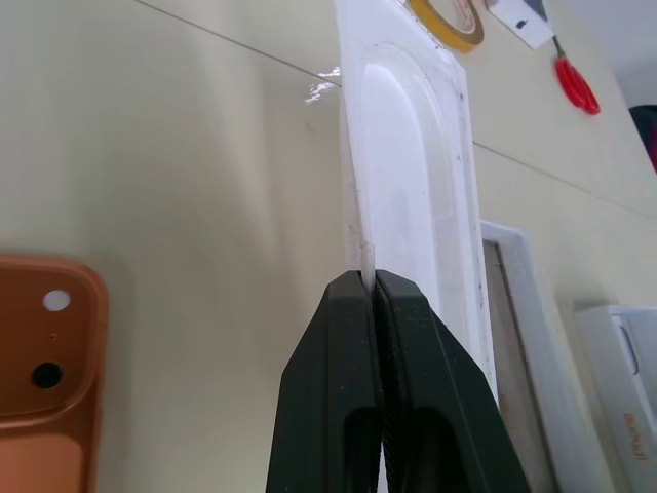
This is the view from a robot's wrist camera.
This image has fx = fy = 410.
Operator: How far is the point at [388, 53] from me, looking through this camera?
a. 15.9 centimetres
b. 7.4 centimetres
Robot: a
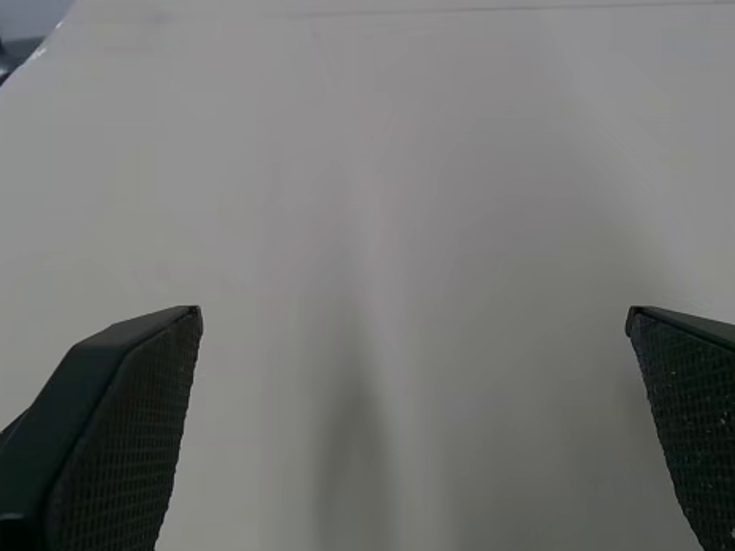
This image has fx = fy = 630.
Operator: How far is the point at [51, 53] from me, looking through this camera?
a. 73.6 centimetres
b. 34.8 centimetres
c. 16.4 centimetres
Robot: b
